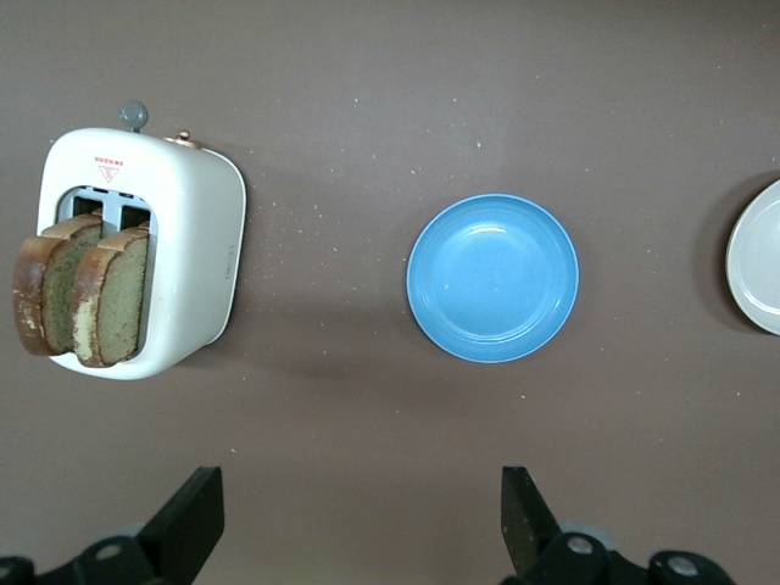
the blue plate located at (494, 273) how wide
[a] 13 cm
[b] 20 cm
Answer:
b
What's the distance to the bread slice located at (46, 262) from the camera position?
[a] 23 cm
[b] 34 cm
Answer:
b
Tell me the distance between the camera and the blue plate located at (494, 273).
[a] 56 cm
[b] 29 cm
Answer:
a
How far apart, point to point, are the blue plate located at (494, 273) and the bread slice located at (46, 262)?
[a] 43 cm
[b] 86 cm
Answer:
a
